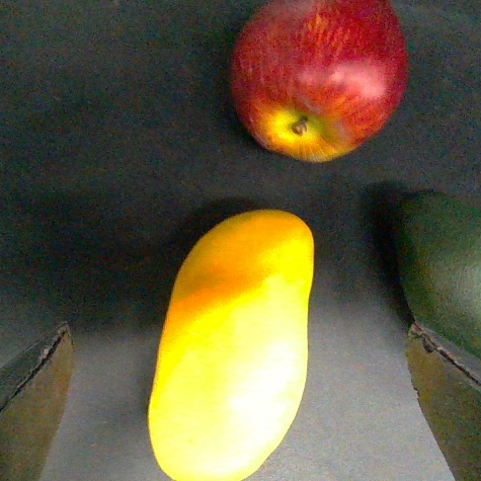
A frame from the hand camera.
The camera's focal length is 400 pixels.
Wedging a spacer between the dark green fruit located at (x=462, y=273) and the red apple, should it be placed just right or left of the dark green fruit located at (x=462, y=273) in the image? left
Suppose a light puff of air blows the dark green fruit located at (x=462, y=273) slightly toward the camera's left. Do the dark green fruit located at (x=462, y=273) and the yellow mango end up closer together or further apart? closer together
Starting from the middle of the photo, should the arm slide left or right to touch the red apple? right
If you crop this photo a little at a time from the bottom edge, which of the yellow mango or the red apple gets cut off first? the yellow mango
